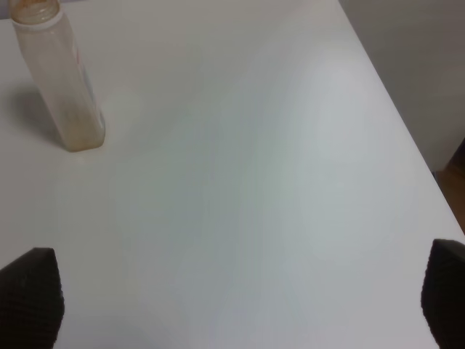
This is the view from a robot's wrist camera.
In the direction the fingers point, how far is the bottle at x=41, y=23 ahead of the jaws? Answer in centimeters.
Roughly 27.7 centimeters

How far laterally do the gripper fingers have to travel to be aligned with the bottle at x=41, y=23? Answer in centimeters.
14.6 centimeters left

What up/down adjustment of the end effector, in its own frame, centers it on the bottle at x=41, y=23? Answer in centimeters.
4.8 centimeters up

